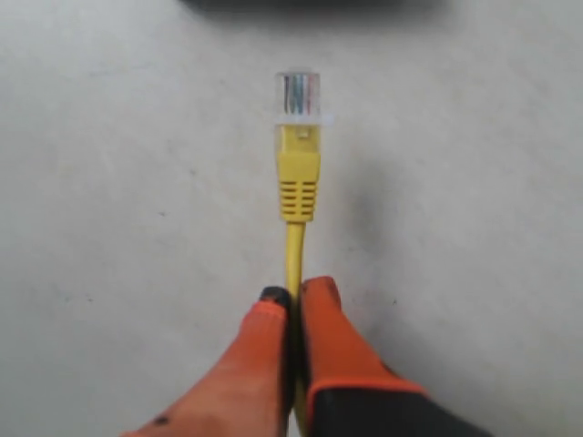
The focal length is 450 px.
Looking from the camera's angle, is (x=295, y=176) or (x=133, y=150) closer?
(x=295, y=176)

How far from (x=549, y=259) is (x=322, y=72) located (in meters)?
0.104

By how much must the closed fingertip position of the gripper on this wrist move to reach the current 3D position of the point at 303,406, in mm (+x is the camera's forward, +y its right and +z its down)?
(-10, 2, 17)

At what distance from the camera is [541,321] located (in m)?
0.162

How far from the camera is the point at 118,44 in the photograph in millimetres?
160

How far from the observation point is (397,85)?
0.517ft

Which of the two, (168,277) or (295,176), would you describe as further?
(168,277)

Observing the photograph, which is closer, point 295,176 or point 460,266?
point 295,176

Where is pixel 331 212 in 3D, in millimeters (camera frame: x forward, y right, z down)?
(162, 15, 5)

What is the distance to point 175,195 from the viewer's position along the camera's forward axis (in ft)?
0.537

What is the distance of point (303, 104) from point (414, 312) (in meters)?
0.093

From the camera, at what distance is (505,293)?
161 mm

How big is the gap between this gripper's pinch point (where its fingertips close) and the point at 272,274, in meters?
0.045

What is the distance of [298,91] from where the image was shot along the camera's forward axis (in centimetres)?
11.1

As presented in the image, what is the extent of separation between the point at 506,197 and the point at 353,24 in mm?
81

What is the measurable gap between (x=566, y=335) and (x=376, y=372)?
0.122 metres

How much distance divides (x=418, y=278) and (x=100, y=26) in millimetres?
144

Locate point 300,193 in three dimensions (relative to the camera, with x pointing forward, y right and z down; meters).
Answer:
(0.115, 0.003, -0.002)

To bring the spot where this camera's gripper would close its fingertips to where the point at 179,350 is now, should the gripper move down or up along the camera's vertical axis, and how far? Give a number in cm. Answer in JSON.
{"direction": "down", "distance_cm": 2.2}

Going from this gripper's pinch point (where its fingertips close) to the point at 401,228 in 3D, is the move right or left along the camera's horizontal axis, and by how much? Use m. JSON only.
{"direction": "right", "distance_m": 0.038}

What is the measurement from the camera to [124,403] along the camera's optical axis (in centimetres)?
17.0

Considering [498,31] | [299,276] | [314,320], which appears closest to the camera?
[314,320]

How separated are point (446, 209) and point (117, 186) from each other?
4.67 inches

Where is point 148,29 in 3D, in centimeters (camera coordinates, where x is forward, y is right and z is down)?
(16.0, -5.0, -6.0)

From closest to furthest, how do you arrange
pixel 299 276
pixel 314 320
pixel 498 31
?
pixel 314 320
pixel 299 276
pixel 498 31

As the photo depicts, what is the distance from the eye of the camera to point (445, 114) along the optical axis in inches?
6.22

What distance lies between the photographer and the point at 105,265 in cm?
16.6
